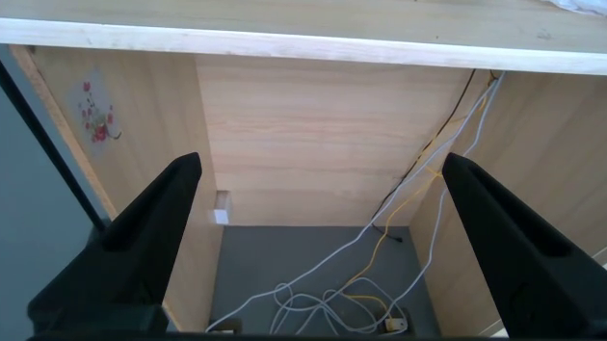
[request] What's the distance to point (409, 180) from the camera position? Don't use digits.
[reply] One hundred six centimetres.
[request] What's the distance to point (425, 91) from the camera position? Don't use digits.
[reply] Eighty-three centimetres.
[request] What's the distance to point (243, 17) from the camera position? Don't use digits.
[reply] Twenty-five centimetres.
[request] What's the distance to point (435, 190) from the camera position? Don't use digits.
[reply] One hundred five centimetres.
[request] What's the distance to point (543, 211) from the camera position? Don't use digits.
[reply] Sixty-six centimetres.
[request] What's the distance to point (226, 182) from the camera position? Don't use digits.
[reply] One hundred two centimetres.
